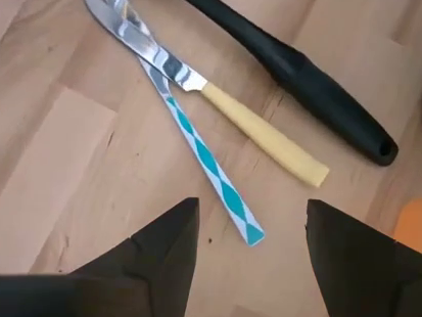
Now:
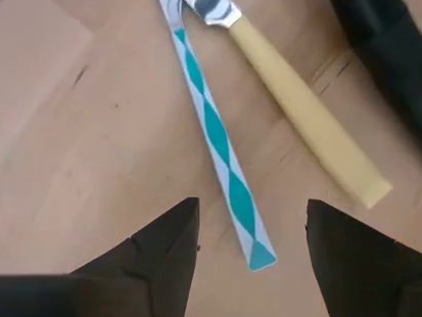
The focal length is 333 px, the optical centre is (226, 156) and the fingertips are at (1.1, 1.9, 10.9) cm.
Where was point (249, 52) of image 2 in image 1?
[217, 103]
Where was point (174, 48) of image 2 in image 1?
[168, 110]
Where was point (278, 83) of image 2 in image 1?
[240, 118]
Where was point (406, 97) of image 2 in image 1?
[323, 111]
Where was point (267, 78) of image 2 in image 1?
[231, 116]
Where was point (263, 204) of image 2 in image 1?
[247, 198]
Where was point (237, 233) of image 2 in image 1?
[234, 222]
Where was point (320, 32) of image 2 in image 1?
[259, 81]
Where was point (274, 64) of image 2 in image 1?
[234, 107]
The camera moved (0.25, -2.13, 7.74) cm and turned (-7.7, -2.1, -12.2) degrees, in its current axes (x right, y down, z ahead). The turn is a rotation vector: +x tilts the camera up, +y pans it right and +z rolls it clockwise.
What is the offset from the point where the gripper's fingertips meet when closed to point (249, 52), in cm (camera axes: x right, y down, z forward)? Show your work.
In image 1: (217, 103)
Lens distortion: small
With the camera's turn undone = (217, 103) rotated by (7.7, 2.1, 12.2) degrees = (246, 57)
Disparity in y = 57 − 52 = 5 px, too small to triangulate
Depth by eye ≈ 15.4 cm
Right of the camera = (x − centre x) × depth / focal length = (249 − 226) × 15.4 / 333 = 1.1 cm
Down from the camera = (y − centre y) × depth / focal length = (52 − 156) × 15.4 / 333 = -4.8 cm
From the fingertips = (right, down, depth) − fingertips = (1.1, -4.8, 15.4) − (1.1, 1.9, 10.9) = (0.0, -6.7, 4.5) cm
Between the fingers? no
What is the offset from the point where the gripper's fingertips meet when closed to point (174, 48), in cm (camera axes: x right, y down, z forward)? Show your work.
In image 1: (168, 110)
Lens distortion: small
With the camera's turn undone = (168, 110) rotated by (7.7, 2.1, 12.2) degrees = (195, 54)
Disparity in x = 195 − 174 = 21 px
Pixels from centre = 195 − 226 = -31 px
Depth = (focal length × move right − pixels from centre × move ahead) / disparity = (333 × 0.25 − (-31) × 7.74) / 21 = (83.25 − (-239.94)) / 21 = 323.19 / 21 = 15.4 cm
Right of the camera = (x − centre x) × depth / focal length = (174 − 226) × 15.4 / 333 = -2.4 cm
Down from the camera = (y − centre y) × depth / focal length = (48 − 156) × 15.4 / 333 = -5.0 cm
From the fingertips = (right, down, depth) − fingertips = (-2.4, -5.0, 15.4) − (1.1, 1.9, 10.9) = (-3.5, -6.9, 4.5) cm
Between the fingers? no
